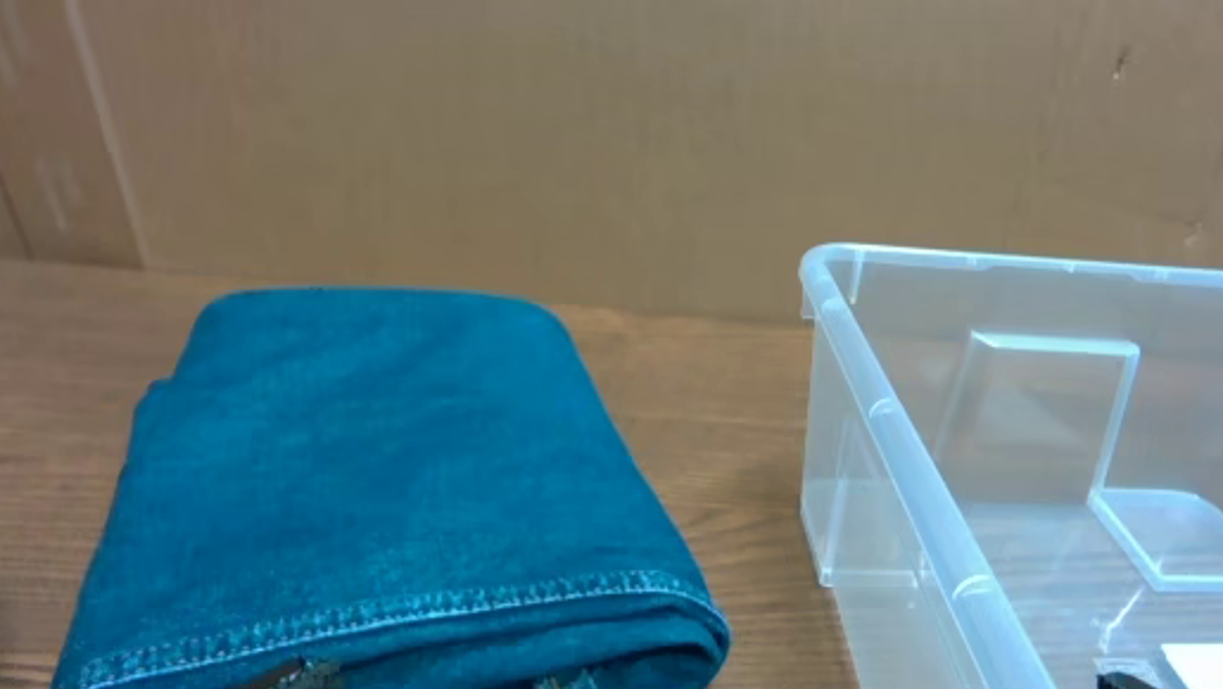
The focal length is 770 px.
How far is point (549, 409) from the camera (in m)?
0.370
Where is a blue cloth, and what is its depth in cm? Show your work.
Pixel: (388, 514)
Edge pixels: (108, 527), (689, 555)
Span in the image = sqrt((689 - 108)^2 + (555 - 527)^2) = 582 px
True span ≈ 21.9 cm
Distance from the camera = focal length * true span / span in the image = 770 * 21.9 / 582 = 29.0 cm
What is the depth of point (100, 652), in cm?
22.5
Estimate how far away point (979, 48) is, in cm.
52.8
